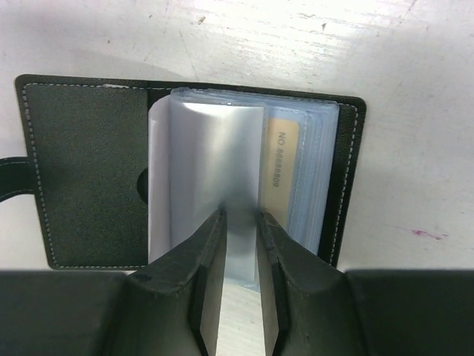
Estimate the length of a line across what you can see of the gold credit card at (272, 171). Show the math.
Real span ≈ 1.4 cm
Edge pixels: (262, 170), (293, 173)
Span in the image = √((293 − 262)² + (173 − 170)²) = 31 px
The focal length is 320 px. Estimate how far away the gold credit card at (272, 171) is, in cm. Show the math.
Distance = focal length × real span ÷ span in the image = 320 × 1.4 ÷ 31 = 14.5 cm
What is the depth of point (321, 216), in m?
0.153
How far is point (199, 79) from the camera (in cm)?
15.5
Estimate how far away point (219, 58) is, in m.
0.149
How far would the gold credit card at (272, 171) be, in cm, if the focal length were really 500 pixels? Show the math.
Distance = focal length × real span ÷ span in the image = 500 × 1.4 ÷ 31 = 22.6 cm
